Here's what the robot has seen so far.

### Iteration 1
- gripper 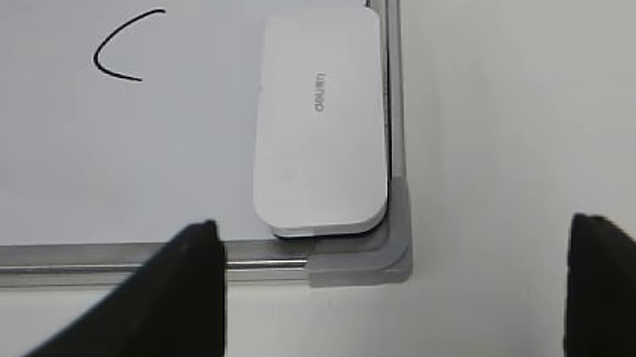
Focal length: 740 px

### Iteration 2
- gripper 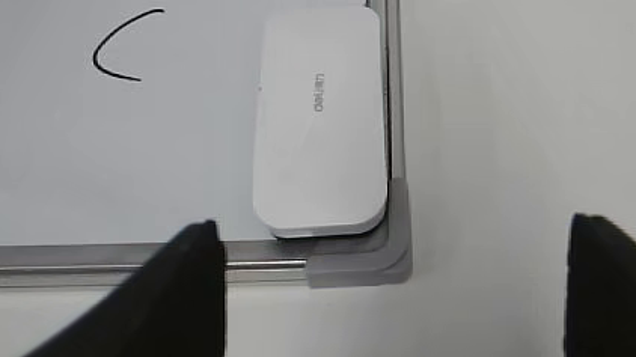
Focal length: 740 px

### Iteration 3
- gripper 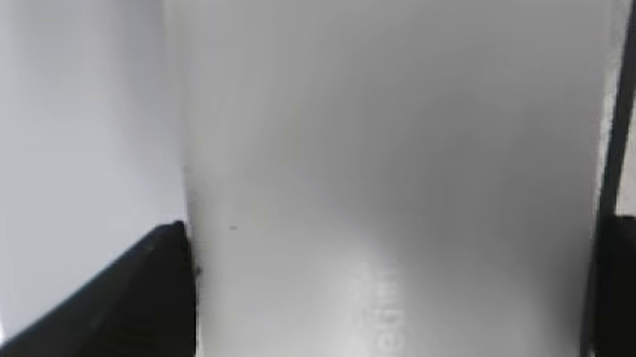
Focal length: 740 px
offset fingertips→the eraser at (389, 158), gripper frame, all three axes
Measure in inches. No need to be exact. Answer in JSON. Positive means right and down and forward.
{"right_in": 0, "down_in": -1, "forward_in": 0}
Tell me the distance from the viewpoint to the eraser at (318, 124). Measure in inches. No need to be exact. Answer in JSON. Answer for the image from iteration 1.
{"result_in": 15}
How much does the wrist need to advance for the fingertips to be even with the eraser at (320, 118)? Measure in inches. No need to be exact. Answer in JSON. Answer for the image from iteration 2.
{"result_in": 10}
